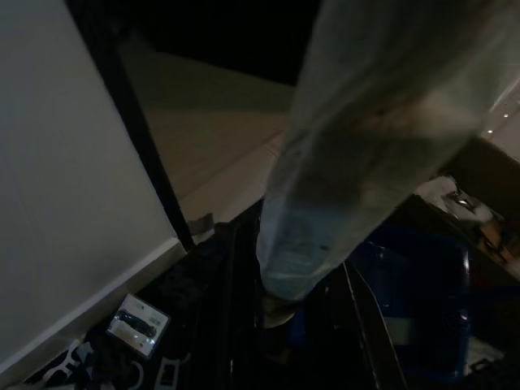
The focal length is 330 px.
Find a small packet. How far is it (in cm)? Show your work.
Pixel: (138, 324)
Edges: (116, 312), (159, 338)
Size in pixels = √((159 − 116)² + (338 − 312)²) = 50 px
True size ≈ 10.0 cm
Depth = focal length × true size ÷ size in pixels = 330 × 10.0 ÷ 50 = 66.0 cm
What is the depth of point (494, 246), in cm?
70.2
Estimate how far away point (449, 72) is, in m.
0.039
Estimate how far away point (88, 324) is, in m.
0.614
